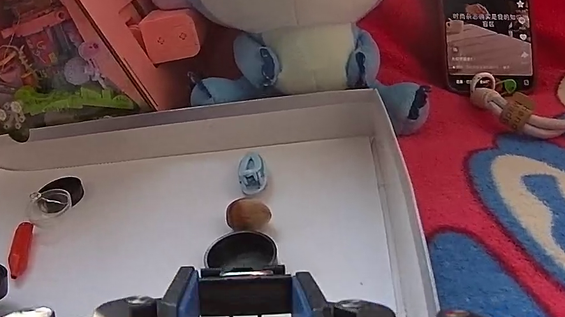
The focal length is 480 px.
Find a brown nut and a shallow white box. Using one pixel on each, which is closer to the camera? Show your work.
Brown nut: pixel (244, 215), depth: about 23.3 cm
Shallow white box: pixel (159, 175), depth: about 30.2 cm
Compare the depths: 23.3 < 30.2
Closer: brown nut
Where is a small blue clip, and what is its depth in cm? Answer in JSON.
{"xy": [251, 172], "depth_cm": 26.6}
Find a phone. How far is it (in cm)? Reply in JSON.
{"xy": [485, 25], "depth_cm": 32.3}
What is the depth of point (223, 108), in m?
0.298
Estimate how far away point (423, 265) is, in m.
0.161
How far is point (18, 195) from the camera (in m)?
0.313
